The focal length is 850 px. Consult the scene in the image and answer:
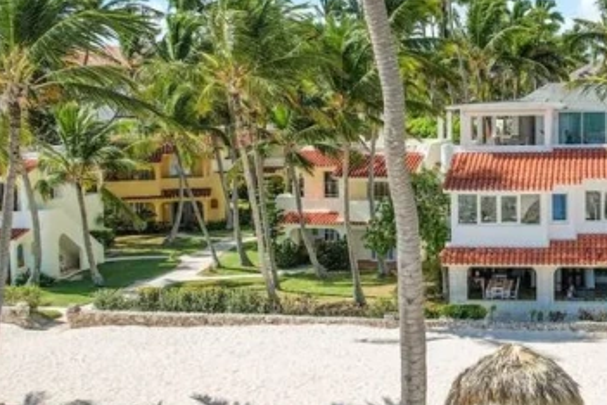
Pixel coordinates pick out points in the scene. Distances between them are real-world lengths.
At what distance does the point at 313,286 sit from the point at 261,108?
831 centimetres

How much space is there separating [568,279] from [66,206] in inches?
872

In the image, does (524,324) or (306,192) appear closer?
(524,324)

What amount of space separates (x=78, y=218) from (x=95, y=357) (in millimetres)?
16055

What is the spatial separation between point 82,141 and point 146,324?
10.6 meters

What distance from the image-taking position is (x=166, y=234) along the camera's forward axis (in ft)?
164

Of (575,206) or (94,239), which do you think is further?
(94,239)

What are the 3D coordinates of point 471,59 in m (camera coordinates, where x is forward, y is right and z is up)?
(42.12, 8.44, 7.21)

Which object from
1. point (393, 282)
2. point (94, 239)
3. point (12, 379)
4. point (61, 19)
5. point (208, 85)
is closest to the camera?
point (61, 19)

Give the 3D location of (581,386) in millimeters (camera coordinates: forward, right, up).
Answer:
(20424, 6815, -4552)

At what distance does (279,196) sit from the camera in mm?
42988

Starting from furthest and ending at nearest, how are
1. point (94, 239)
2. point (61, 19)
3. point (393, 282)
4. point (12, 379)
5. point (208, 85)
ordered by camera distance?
point (94, 239), point (393, 282), point (208, 85), point (12, 379), point (61, 19)

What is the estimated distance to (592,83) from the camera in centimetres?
2564

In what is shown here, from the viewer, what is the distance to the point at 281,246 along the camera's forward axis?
39213 millimetres

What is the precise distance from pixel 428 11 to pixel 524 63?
16.9 meters

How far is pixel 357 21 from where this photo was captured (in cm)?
2980

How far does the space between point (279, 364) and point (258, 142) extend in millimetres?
11376

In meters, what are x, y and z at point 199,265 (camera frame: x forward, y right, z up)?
(39.74, -4.39, -2.74)

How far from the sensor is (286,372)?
23050 millimetres

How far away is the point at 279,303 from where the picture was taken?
94.1 feet

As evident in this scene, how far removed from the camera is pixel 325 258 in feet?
125

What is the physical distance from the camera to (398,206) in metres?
7.68
